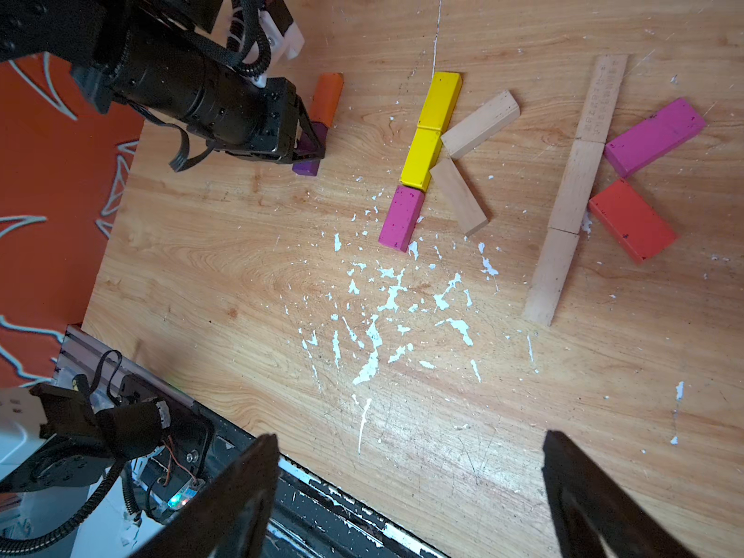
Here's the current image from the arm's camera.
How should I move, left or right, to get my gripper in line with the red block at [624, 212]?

Right.

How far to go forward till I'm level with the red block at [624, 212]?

~18.1 cm.

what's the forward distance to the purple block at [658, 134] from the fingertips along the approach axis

~20.7 cm.

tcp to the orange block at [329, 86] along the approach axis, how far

~38.5 cm.

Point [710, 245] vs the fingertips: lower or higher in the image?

Higher.

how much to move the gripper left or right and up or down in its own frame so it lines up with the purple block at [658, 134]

Right by 19.4 cm, up by 6.9 cm.

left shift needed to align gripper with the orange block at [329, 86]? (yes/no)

Yes.

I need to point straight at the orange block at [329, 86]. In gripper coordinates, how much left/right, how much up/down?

Left by 10.8 cm, up by 10.8 cm.

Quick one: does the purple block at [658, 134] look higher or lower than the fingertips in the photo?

Higher.

